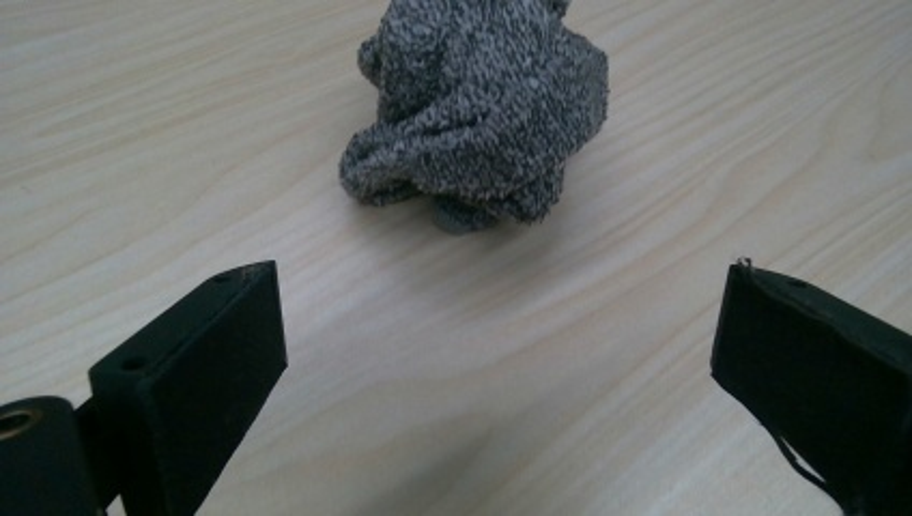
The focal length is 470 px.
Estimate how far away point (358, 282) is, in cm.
16.4
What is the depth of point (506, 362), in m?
0.15
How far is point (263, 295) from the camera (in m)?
0.09
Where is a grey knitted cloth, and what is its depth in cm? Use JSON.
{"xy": [489, 80], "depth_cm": 12.5}
